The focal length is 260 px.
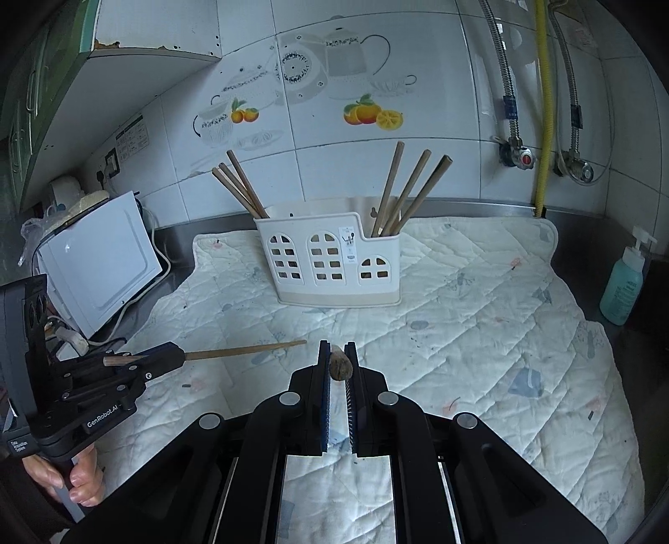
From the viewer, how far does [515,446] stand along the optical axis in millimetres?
156

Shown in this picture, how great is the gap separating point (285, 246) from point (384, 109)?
28.5 centimetres

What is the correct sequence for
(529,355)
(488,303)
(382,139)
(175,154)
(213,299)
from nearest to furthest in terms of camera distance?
(529,355) < (488,303) < (382,139) < (213,299) < (175,154)

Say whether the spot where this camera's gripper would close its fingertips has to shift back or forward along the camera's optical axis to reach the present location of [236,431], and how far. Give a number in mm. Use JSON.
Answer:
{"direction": "back", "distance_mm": 60}

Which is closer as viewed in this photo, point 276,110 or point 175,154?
point 276,110

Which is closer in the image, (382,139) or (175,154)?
(382,139)

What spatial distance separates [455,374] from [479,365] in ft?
0.110

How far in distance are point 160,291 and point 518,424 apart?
0.735 meters

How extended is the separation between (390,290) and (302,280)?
0.126 m

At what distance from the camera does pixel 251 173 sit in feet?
1.562

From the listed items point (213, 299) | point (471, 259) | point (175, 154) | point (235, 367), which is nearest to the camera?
point (235, 367)

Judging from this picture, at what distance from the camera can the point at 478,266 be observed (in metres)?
0.406

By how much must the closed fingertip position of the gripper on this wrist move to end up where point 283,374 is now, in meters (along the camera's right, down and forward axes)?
(-0.059, 0.069, 0.155)

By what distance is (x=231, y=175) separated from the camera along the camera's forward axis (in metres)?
0.291

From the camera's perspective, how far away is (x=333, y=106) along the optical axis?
369 millimetres

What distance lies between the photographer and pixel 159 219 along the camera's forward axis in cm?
60.5

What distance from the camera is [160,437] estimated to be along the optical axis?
0.211 meters

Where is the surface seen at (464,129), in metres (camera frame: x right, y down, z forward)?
(0.220, -0.260, 0.335)

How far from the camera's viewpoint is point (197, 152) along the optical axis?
0.468 metres

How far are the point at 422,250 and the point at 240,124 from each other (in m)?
0.432

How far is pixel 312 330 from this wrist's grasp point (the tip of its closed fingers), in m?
0.218

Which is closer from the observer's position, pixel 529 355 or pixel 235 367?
pixel 529 355

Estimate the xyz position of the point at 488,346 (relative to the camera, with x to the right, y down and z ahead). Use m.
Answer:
(0.188, 0.075, 0.265)

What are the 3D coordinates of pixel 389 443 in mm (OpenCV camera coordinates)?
(17, 49, 67)

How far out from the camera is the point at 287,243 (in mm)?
341

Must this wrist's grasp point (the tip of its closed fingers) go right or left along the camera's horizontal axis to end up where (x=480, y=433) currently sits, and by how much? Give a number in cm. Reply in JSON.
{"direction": "right", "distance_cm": 4.2}

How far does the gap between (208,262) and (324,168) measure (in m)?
0.352
